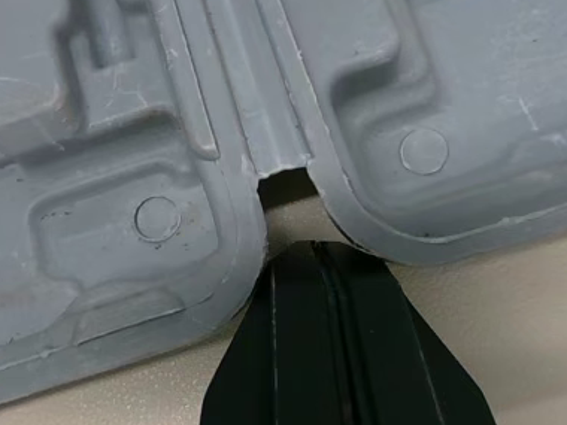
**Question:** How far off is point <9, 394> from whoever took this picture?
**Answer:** The depth is 3.5 in.

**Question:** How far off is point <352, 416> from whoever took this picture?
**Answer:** The depth is 2.5 in.

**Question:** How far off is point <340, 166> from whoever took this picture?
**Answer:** The depth is 3.4 in.

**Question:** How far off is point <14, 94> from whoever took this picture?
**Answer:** The depth is 3.6 in.

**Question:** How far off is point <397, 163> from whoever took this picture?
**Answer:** The depth is 3.8 in.

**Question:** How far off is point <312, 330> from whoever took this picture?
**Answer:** The depth is 2.8 in.

